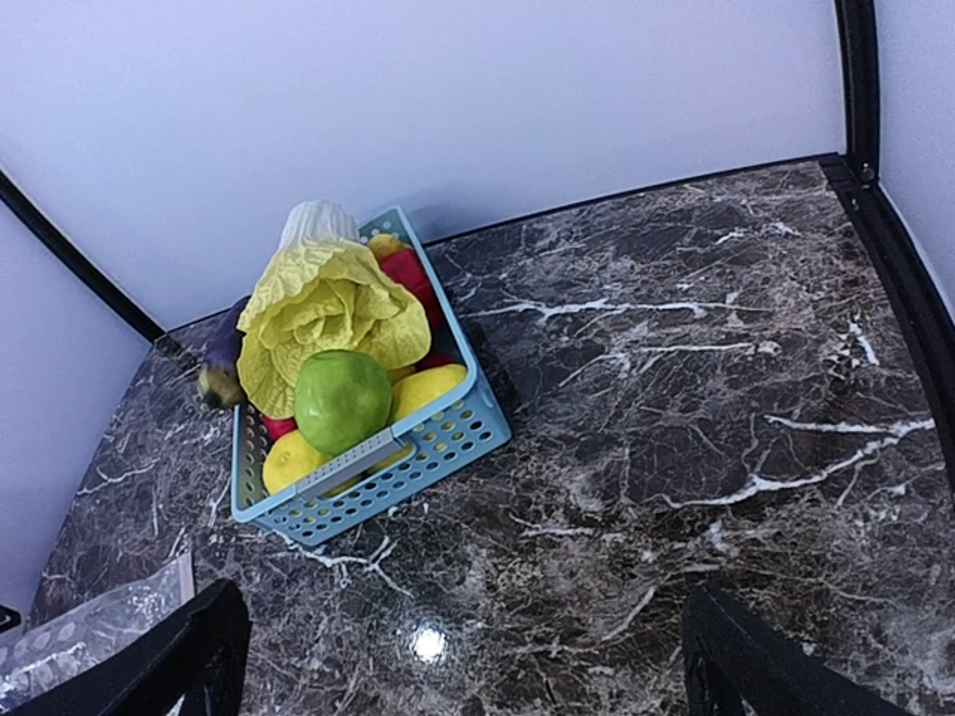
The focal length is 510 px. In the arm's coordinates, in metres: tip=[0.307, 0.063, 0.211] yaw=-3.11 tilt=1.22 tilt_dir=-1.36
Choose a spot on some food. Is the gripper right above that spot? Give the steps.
Food: at (343, 388)
Where the gripper would land: (633, 681)
Error right in the image ≈ -0.132 m
Error up in the image ≈ 0.175 m
Image right, in the arm's axes = (cos(yaw), sin(yaw)) = (cos(-3.11), sin(-3.11)) = (-1.000, -0.032)
Image up, in the arm's axes = (-sin(yaw), cos(yaw)) = (0.032, -1.000)
Move = error right × image right + error up × image up = -0.132 × (-1.000, -0.032) + 0.175 × (0.032, -1.000) = (0.138, -0.171) m
Target = tip + move = (0.307, 0.063) + (0.138, -0.171) = (0.445, -0.108) m
Distance to move = √(0.138² + (-0.171)²) = 0.220 m
Lined up (within 0.02 m)? 0.220 ≥ 0.02, so no
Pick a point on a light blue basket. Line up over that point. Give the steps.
Light blue basket: at (463, 425)
Where the gripper would land: (633, 681)
Error right in the image ≈ -0.080 m
Error up in the image ≈ 0.171 m
Image right, in the arm's axes = (cos(yaw), sin(yaw)) = (cos(-3.11), sin(-3.11)) = (-1.000, -0.032)
Image up, in the arm's axes = (-sin(yaw), cos(yaw)) = (0.032, -1.000)
Move = error right × image right + error up × image up = -0.080 × (-1.000, -0.032) + 0.171 × (0.032, -1.000) = (0.085, -0.168) m
Target = tip + move = (0.307, 0.063) + (0.085, -0.168) = (0.392, -0.105) m
Distance to move = √(0.085² + (-0.168)²) = 0.188 m
Lined up already (within 0.02 m)? 0.188 ≥ 0.02, so no
